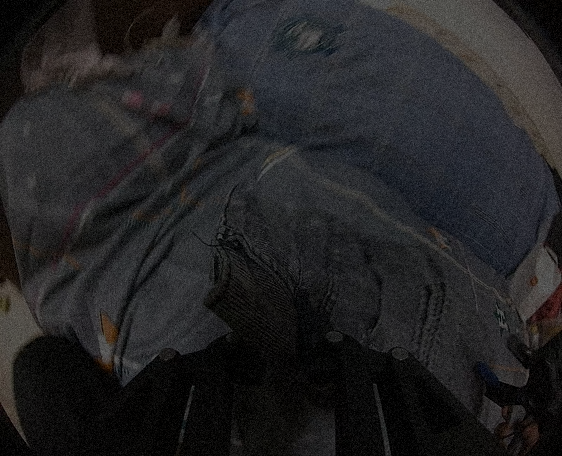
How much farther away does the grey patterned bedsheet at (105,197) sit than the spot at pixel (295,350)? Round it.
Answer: 0.06 m
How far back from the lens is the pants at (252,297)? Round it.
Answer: 0.08 m
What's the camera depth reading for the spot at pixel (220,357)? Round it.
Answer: 0.07 m
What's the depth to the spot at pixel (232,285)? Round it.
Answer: 0.07 m
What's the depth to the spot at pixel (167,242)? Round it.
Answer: 0.17 m
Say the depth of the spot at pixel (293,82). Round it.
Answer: 0.35 m
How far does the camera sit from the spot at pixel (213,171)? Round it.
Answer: 0.25 m
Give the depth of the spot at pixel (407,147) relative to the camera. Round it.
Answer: 0.37 m
